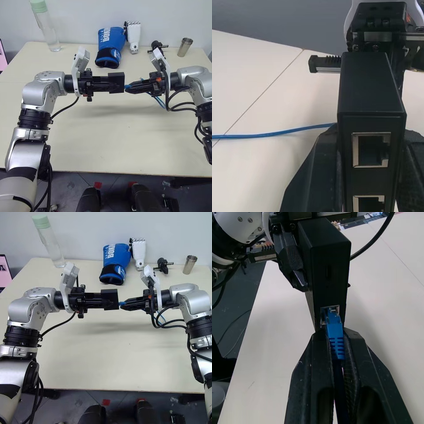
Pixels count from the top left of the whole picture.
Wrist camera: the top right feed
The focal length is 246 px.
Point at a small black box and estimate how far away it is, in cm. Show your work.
Pixel: (370, 143)
Endpoints: (338, 140), (402, 140)
Apparent size = 402 - 338 = 64 px
Physical size: about 1.9 cm
Depth = focal length * physical size / apparent size = 246 * 1.9 / 64 = 7.3 cm
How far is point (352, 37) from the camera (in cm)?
15.8
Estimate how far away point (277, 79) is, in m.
0.506
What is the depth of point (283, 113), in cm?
41.2
